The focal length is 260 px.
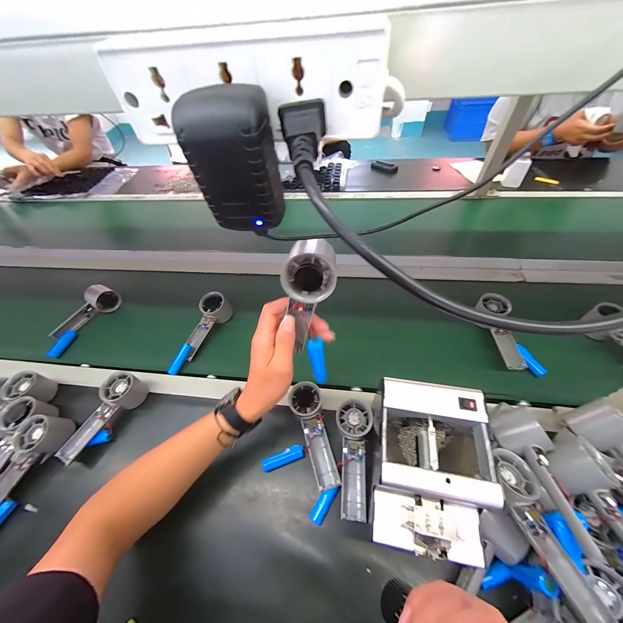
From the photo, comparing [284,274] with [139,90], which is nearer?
[139,90]

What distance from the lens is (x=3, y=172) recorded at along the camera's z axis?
99.6cm

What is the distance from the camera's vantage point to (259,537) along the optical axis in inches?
14.65

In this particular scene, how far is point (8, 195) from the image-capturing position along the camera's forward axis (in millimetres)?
1029

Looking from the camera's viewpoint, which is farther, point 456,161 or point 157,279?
point 456,161

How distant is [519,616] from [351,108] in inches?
21.51

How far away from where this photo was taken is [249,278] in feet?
2.45

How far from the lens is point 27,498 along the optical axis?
1.366 ft

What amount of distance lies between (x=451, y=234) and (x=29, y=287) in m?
1.50

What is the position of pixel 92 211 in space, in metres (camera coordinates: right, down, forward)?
(-0.955, -0.437, 1.142)

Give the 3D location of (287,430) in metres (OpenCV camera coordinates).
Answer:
(-0.042, 0.210, 0.462)

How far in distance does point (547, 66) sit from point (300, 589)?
1.853ft

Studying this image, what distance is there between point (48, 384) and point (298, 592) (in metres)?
0.57

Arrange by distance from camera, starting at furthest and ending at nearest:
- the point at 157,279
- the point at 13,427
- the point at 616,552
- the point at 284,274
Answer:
the point at 157,279, the point at 13,427, the point at 616,552, the point at 284,274

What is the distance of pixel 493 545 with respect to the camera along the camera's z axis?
329 mm

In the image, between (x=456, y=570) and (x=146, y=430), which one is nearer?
(x=456, y=570)

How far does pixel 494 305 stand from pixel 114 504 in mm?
699

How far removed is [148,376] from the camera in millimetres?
528

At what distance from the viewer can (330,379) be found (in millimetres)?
497

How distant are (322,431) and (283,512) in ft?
0.40

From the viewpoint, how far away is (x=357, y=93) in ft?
0.49

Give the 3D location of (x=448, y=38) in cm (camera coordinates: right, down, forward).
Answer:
(8.4, -16.7, 16.0)

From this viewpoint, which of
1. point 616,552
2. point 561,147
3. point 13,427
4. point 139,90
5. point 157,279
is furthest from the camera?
point 561,147
